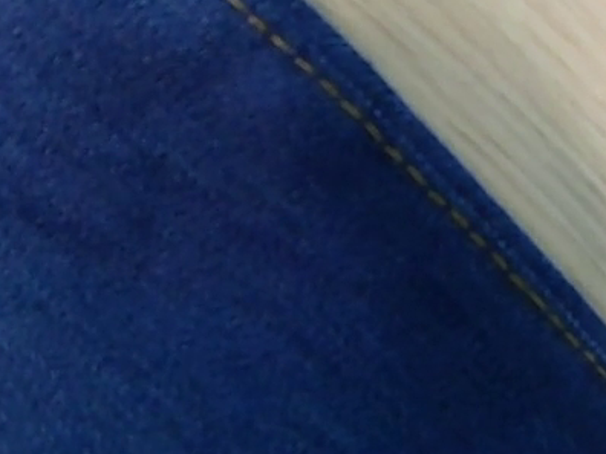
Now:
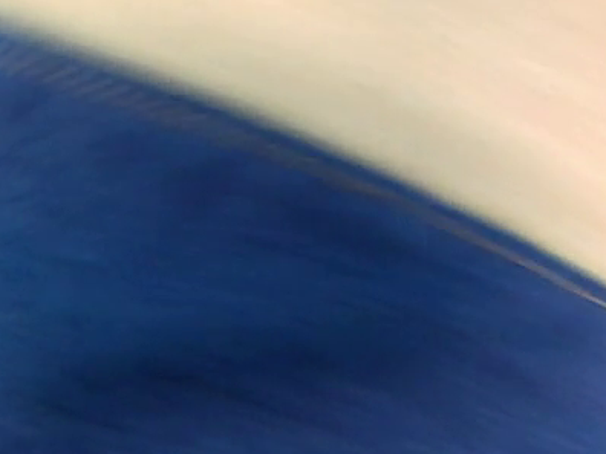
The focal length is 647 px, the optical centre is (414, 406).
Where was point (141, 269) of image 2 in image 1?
out of view
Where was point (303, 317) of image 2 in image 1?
out of view
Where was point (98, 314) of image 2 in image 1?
out of view
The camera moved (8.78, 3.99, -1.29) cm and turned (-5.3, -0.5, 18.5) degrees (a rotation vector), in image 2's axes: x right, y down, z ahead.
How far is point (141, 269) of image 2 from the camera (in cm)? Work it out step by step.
In image 1: out of view, so can't triangulate
Depth by eye ~ 12.9 cm
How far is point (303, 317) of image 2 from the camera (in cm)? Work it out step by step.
In image 1: out of view, so can't triangulate
Depth by eye ~ 14.4 cm
